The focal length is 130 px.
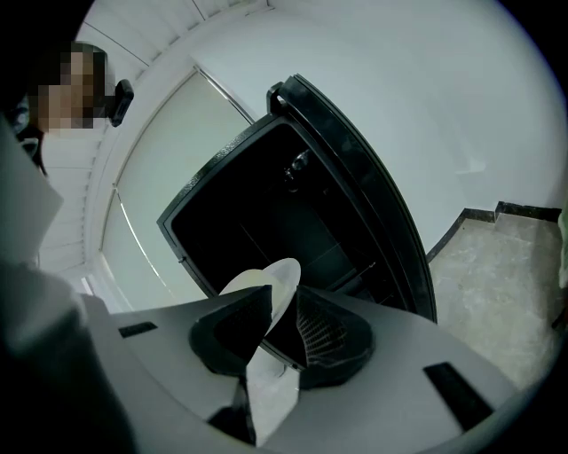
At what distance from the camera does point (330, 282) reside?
49.5cm

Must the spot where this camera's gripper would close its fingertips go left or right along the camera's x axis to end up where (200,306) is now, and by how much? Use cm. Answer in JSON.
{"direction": "left", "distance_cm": 3.4}

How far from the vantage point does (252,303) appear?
0.244 ft

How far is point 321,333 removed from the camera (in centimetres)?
6.8

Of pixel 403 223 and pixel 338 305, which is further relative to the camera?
pixel 403 223

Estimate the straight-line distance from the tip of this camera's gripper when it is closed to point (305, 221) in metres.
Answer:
0.394

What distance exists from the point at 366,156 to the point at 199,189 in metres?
0.259

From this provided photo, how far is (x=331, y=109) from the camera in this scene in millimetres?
135

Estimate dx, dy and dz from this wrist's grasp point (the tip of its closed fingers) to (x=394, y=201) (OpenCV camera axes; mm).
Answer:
(153, -82, 39)

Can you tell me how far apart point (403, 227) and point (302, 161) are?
192 mm

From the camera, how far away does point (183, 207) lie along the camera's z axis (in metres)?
0.213

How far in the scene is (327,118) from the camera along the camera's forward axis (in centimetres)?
14.2

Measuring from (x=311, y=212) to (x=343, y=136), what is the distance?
345 mm

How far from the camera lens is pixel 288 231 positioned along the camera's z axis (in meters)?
0.491

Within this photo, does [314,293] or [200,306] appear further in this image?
[314,293]

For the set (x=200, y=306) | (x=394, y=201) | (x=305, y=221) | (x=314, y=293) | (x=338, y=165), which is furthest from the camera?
(x=305, y=221)

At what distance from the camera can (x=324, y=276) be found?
496 millimetres

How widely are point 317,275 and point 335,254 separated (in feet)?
0.353

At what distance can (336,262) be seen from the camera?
489 millimetres

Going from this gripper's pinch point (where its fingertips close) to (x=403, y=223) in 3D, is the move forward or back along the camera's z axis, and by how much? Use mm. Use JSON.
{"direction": "forward", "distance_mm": 42}

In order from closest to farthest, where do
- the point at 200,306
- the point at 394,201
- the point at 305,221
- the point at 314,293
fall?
1. the point at 200,306
2. the point at 314,293
3. the point at 394,201
4. the point at 305,221

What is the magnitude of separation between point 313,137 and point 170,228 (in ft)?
1.001

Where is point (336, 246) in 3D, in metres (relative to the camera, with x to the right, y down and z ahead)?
(0.202, 0.085, 0.484)

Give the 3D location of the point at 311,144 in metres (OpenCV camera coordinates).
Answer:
(0.045, -0.123, 0.189)

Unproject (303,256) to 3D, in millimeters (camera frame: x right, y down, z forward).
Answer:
(75, 126, 495)

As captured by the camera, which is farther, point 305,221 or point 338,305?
point 305,221
